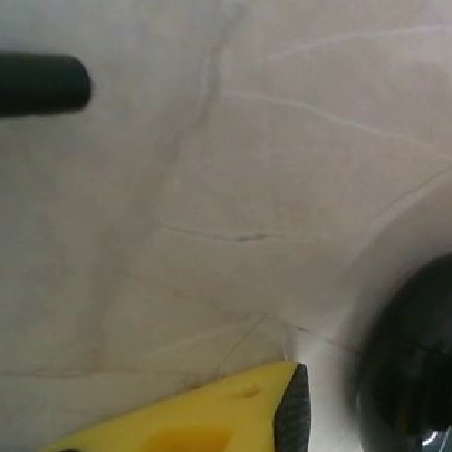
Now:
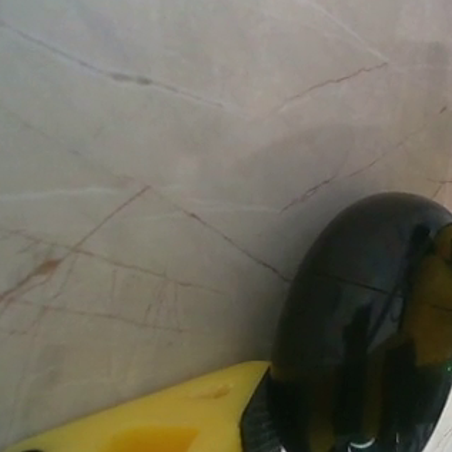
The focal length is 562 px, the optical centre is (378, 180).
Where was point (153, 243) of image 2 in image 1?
[269, 356]
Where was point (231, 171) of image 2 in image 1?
[329, 287]
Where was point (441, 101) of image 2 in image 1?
out of view
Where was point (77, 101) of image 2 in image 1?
[213, 266]
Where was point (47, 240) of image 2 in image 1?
[194, 372]
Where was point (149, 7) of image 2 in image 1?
[263, 180]
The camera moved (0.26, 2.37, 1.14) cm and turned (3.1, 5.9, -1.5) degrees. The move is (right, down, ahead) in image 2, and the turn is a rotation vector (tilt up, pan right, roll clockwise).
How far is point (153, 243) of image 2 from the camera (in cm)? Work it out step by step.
Match in image 1: (269, 356)
Lens distortion: small
Without the rotation = (269, 356) rotated by (-3.1, -5.9, 1.5) degrees = (200, 391)
Disparity in y = 391 − 243 = 148 px
Pixels from centre = 391 − 180 = 211 px
Depth = (focal length × move down − pixels from centre × move ahead) / disparity = (562 × 2.37 − 211 × 1.14) / 148 = (1331.94 − 240.54) / 148 = 1091.4 / 148 = 7.4 cm
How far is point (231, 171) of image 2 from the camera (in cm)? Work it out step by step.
Match in image 1: (329, 287)
Lens distortion: small
Without the rotation = (329, 287) rotated by (-3.1, -5.9, 1.5) degrees = (266, 319)
Disparity in y = 319 − 171 = 148 px
Pixels from centre = 319 − 180 = 139 px
Depth = (focal length × move down − pixels from centre × move ahead) / disparity = (562 × 2.37 − 139 × 1.14) / 148 = (1331.94 − 158.46) / 148 = 1173.48 / 148 = 7.9 cm
